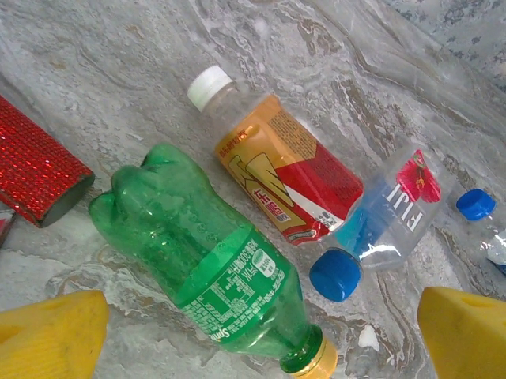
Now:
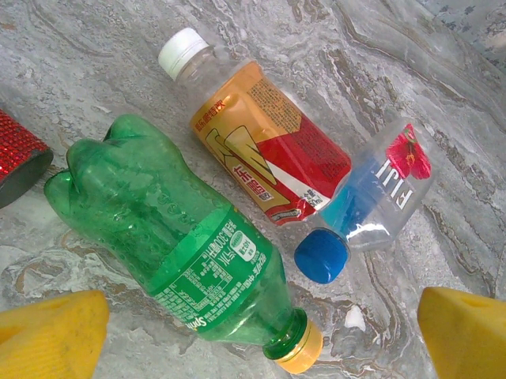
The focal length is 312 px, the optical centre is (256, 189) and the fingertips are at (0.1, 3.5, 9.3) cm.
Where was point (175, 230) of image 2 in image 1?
[202, 248]
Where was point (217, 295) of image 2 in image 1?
[240, 308]
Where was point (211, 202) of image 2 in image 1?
[235, 222]
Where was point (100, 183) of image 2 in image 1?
[138, 204]
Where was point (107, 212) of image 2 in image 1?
[143, 230]
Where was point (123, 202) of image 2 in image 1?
[158, 221]
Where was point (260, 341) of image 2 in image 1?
[278, 354]
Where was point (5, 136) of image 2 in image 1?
[58, 162]
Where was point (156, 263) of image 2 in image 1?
[183, 277]
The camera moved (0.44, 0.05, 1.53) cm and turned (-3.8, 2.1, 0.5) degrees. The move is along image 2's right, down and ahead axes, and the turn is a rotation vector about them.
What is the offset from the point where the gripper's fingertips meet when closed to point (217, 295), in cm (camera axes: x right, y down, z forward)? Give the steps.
In image 1: (240, 308)
Lens distortion: small
Without the rotation = (240, 308) rotated by (3.8, -2.1, -0.5) degrees = (230, 285)
Parallax in x = 230 - 217 = 13 px
Pixels from centre = 230 - 256 = -26 px
Depth = (focal length · move right - pixels from centre · move ahead) / parallax = (312 · 0.44 - (-26) · 1.53) / 13 = (137.28 - (-39.78)) / 13 = 177.06 / 13 = 13.6 cm
Right of the camera = (x - centre x) · depth / focal length = (217 - 256) · 13.6 / 312 = -1.7 cm
Down from the camera = (y - centre y) · depth / focal length = (295 - 189) · 13.6 / 312 = 4.6 cm
Offset = (right, down, depth) - fingertips = (-1.7, 4.6, 13.6) - (0.1, 3.5, 9.3) = (-1.8, 1.1, 4.3) cm
Is that point where the fingertips would close? no
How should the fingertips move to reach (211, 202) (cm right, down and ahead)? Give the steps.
In image 1: (235, 222)
Lens distortion: small
Without the rotation = (235, 222) rotated by (3.8, -2.1, -0.5) degrees = (224, 201)
Parallax in x = 224 - 211 = 13 px
Pixels from centre = 224 - 256 = -32 px
Depth = (focal length · move right - pixels from centre · move ahead) / parallax = (312 · 0.44 - (-32) · 1.53) / 13 = (137.28 - (-48.96)) / 13 = 186.24 / 13 = 14.3 cm
Right of the camera = (x - centre x) · depth / focal length = (211 - 256) · 14.3 / 312 = -2.1 cm
Down from the camera = (y - centre y) · depth / focal length = (202 - 189) · 14.3 / 312 = 0.6 cm
Offset = (right, down, depth) - fingertips = (-2.1, 0.6, 14.3) - (0.1, 3.5, 9.3) = (-2.2, -2.9, 5.0) cm
Is that point where the fingertips would close? no
